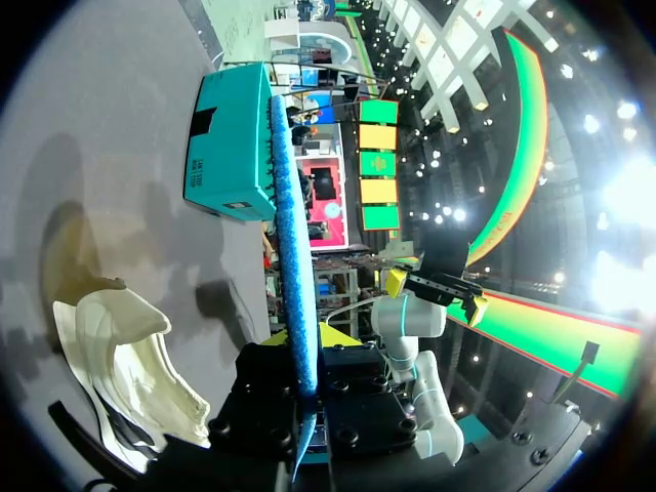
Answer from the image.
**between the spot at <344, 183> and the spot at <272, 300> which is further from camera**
spot at <344, 183>

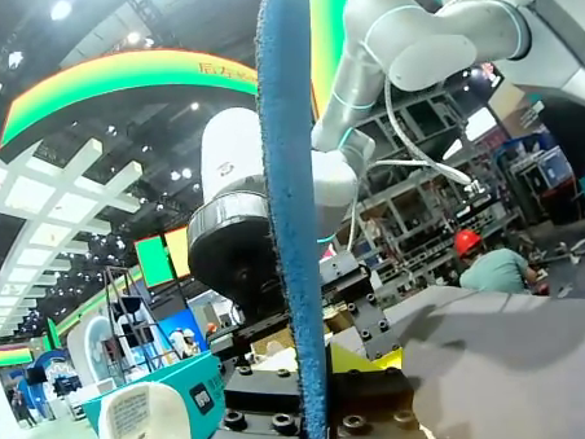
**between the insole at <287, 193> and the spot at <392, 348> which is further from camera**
spot at <392, 348>

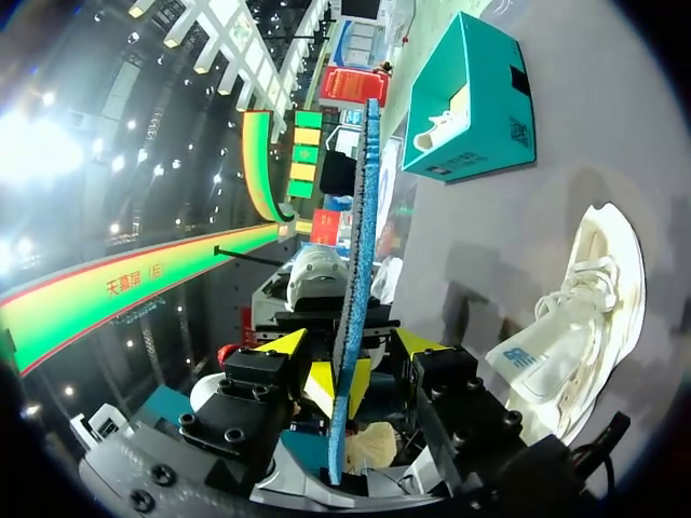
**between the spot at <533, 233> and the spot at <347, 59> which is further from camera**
spot at <347, 59>

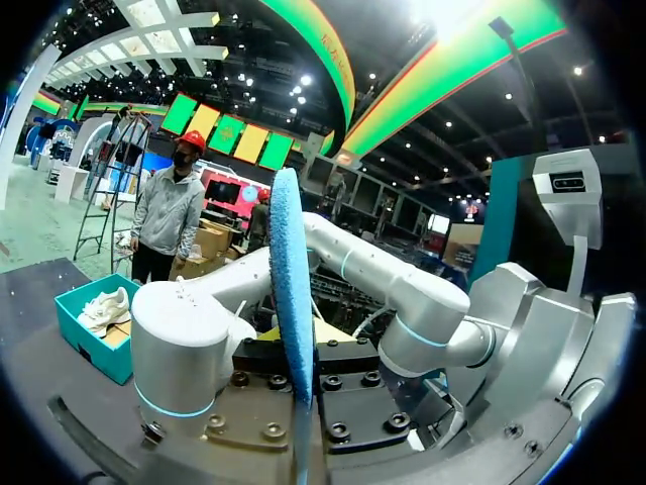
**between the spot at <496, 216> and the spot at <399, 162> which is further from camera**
spot at <399, 162>

